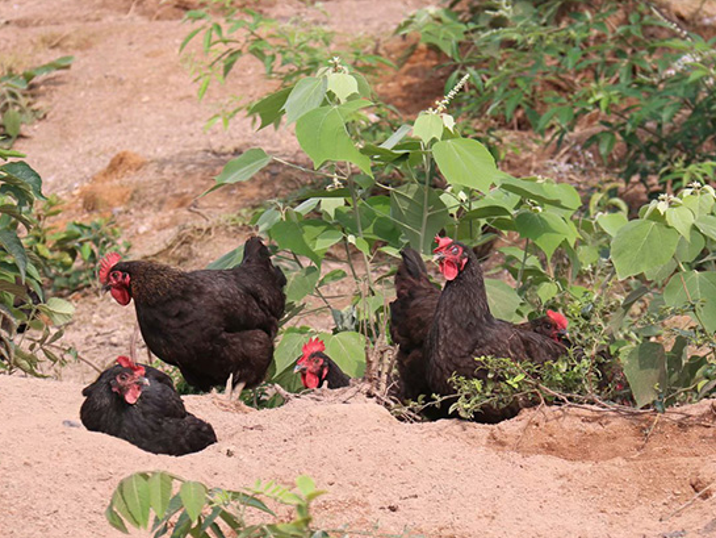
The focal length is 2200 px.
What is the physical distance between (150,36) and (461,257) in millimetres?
15160

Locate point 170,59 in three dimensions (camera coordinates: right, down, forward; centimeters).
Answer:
(-195, -217, 2282)

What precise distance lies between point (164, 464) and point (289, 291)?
3.77 meters

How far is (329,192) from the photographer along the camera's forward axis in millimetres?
9898

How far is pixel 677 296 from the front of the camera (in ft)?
25.8

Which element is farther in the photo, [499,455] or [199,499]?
[499,455]

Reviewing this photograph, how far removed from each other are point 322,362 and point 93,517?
395 cm

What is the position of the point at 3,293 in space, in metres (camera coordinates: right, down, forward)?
(-1.73, 0.12, 10.75)

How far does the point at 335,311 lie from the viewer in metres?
11.1

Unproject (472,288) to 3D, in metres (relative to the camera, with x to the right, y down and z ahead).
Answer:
(0.46, 0.08, 8.92)

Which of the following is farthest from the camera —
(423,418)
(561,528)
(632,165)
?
(632,165)

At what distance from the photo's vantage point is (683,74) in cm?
1511

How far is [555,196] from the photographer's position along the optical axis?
9.92 m

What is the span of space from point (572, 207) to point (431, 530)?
12.9 ft

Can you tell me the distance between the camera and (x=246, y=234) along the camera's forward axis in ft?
55.9

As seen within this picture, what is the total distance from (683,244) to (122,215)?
10.6m

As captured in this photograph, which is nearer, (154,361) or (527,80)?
(154,361)

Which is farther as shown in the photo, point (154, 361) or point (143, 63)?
point (143, 63)

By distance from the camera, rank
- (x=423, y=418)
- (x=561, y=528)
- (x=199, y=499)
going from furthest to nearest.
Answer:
(x=423, y=418), (x=561, y=528), (x=199, y=499)

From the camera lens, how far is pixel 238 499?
5.42m

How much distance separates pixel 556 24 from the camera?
762 inches

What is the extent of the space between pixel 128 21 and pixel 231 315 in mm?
14132

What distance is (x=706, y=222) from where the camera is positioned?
299 inches
